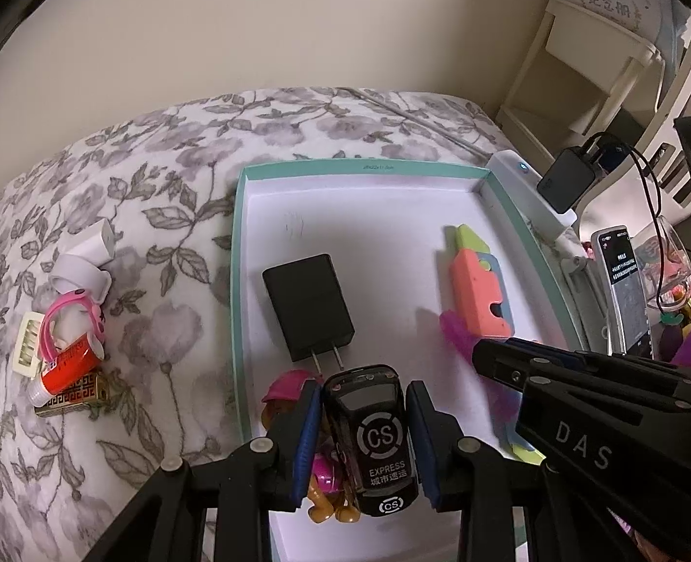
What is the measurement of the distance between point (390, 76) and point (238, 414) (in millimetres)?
485

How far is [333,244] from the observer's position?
0.219 meters

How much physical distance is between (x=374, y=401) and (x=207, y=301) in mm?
140

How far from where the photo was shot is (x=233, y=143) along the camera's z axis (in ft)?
0.922

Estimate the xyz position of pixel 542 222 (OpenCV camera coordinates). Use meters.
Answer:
(0.205, -0.067, 0.264)

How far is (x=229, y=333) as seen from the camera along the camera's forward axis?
17.9 centimetres

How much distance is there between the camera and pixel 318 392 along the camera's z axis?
10.9cm

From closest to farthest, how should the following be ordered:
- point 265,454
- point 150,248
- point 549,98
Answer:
point 265,454, point 150,248, point 549,98

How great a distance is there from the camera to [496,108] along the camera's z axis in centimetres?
46.0

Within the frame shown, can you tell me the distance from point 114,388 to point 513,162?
16.50 inches

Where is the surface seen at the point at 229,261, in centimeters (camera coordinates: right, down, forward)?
(-8.4, -1.5, 20.6)

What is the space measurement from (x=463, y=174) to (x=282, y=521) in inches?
12.18

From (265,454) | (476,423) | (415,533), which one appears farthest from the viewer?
(476,423)

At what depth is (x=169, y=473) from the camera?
0.060m

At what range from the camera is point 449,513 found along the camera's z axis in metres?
0.130

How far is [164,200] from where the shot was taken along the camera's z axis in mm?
233

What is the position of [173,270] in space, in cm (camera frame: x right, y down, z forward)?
(-12.8, -1.0, 19.8)

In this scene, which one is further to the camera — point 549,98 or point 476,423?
point 549,98

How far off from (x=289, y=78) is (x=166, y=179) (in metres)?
0.246

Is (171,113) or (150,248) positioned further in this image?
(171,113)

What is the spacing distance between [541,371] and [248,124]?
1.167ft

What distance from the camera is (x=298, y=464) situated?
7.0 cm

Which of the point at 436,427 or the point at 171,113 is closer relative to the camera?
the point at 436,427
